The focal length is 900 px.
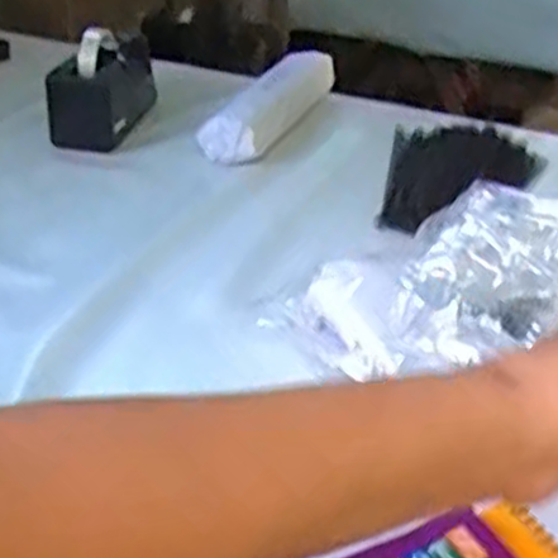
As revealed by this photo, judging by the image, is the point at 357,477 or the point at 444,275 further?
the point at 444,275

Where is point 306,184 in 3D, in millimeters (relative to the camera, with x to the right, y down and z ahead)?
(34, -114, 1099)

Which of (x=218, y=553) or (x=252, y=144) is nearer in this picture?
(x=218, y=553)

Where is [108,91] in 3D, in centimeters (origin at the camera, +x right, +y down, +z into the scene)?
(-20.1, -22.0, 109.2)

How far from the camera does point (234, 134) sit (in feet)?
3.540

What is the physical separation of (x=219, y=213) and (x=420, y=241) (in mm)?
336

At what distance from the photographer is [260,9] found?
70.83 inches

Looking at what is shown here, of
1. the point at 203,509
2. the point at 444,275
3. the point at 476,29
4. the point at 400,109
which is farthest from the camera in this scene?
the point at 476,29

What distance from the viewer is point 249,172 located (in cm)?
110.5

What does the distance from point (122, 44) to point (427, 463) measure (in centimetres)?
98.2

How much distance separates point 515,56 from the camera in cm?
231.6

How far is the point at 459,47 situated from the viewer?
231.9 centimetres

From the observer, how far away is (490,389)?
11.19 inches

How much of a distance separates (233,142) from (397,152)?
0.218 m

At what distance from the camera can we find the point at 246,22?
179.1 centimetres

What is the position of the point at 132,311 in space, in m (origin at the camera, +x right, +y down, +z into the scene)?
(-0.140, 0.032, 0.870)

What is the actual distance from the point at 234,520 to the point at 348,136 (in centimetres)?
97.5

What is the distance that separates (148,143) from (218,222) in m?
0.190

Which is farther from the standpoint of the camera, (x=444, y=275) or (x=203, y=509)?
(x=444, y=275)

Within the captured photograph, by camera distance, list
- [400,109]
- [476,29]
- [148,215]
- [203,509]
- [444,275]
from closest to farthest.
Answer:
1. [203,509]
2. [444,275]
3. [148,215]
4. [400,109]
5. [476,29]

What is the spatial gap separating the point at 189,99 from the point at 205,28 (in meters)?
0.505

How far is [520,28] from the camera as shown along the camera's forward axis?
2243 mm

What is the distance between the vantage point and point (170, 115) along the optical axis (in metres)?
1.258
